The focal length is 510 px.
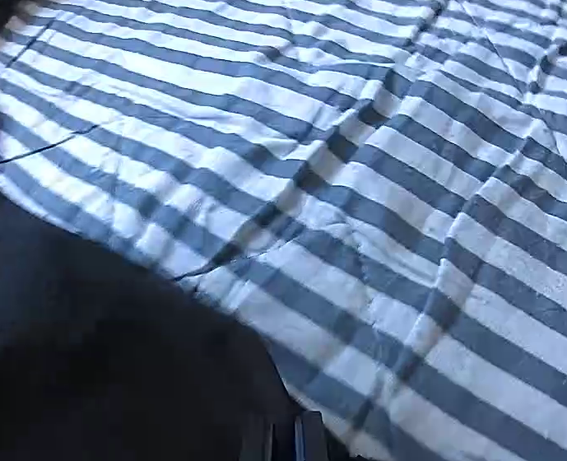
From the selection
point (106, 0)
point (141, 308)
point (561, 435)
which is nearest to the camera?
point (561, 435)

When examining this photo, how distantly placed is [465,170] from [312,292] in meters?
0.091

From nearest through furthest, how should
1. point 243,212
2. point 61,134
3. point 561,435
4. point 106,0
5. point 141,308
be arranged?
point 561,435, point 141,308, point 243,212, point 61,134, point 106,0

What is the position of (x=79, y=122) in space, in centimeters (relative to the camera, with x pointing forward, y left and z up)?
(29.0, 12.5, 6.9)

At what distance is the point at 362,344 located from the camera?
18.2 cm

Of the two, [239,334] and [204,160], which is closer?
[239,334]

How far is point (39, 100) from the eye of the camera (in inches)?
12.51

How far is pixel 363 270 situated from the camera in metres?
0.199

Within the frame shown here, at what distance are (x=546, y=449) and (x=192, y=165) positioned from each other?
7.94 inches

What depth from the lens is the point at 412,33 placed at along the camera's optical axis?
283mm

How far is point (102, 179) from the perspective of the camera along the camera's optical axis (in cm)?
25.6

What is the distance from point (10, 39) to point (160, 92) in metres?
0.223

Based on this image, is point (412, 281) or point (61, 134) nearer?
point (412, 281)

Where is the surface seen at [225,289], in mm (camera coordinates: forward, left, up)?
(205, 24, -24)

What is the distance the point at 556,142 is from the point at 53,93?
1.027 feet

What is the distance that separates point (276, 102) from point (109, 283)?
13.2cm

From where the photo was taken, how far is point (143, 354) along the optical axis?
172 mm

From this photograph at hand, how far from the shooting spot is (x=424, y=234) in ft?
0.667

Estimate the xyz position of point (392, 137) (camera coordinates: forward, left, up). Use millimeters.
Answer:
(236, -52, 45)

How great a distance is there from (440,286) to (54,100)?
27.3 cm

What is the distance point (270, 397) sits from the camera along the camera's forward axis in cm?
16.2

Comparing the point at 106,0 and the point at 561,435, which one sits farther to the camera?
the point at 106,0

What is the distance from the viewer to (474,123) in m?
0.233
